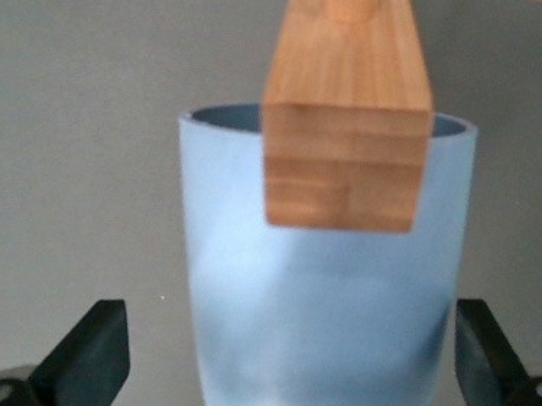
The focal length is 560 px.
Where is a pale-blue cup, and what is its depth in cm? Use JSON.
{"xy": [318, 322], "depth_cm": 12.3}
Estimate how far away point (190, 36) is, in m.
0.45
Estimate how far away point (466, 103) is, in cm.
46.7
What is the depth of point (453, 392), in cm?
66.6
